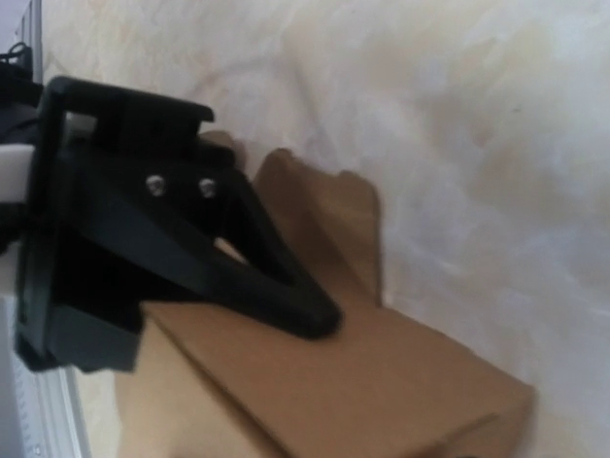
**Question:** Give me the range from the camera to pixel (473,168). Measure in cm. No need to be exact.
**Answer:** approx. 16 centimetres

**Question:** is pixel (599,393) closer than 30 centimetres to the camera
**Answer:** yep

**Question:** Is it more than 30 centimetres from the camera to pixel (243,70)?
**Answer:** nope

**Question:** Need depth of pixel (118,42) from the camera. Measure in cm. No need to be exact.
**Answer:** approx. 38 centimetres

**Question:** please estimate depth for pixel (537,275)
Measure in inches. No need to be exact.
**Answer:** approx. 6 inches

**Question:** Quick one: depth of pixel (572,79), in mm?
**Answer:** approx. 143 millimetres

